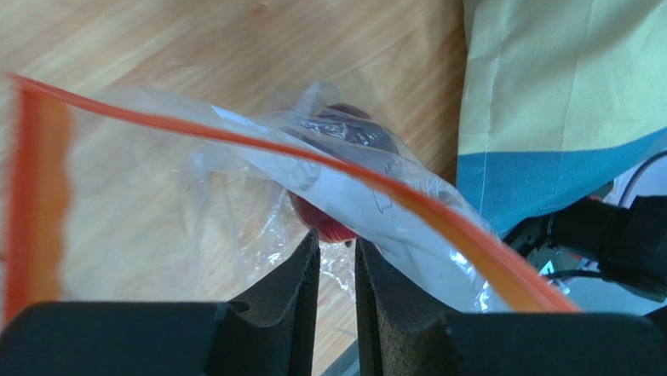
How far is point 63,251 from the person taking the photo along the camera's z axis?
0.705 ft

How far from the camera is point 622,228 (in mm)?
327

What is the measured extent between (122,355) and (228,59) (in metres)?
0.226

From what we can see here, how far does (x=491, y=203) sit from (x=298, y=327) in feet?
0.789

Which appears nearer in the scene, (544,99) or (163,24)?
(163,24)

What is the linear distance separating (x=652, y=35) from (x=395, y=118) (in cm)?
16.3

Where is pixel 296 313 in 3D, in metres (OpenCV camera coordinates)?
(-0.008, 0.026, 0.077)

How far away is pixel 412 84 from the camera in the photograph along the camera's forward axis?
0.966ft

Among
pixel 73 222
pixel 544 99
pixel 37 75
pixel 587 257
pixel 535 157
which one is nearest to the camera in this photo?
pixel 37 75

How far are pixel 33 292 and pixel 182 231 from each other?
85 mm

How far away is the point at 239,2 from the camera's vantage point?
0.741 feet

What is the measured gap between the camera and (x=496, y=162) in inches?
10.76

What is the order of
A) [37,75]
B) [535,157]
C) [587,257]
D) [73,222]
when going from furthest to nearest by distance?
[587,257] → [535,157] → [73,222] → [37,75]

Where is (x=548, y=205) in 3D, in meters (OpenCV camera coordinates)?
(0.166, 0.014, 0.280)

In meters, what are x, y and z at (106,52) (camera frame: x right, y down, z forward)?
(-0.124, -0.074, 0.203)

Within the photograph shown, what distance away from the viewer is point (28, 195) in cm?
20.2

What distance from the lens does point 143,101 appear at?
21.6 cm

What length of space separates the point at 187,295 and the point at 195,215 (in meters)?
0.057

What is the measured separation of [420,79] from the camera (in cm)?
29.6

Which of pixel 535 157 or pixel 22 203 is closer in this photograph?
pixel 22 203

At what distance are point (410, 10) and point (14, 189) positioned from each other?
0.278 metres

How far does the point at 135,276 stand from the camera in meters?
0.235

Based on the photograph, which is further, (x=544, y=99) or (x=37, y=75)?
(x=544, y=99)
